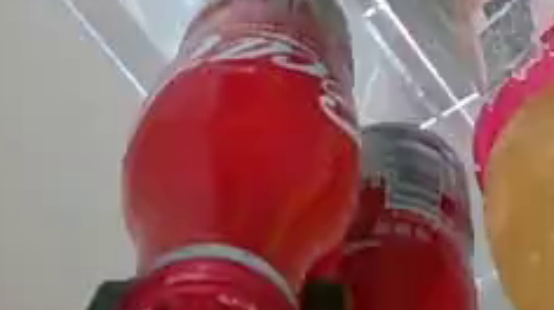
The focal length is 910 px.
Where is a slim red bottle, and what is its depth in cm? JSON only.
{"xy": [238, 172], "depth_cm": 16.2}
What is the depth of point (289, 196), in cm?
16.2
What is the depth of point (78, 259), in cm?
54.4
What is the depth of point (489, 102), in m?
0.254
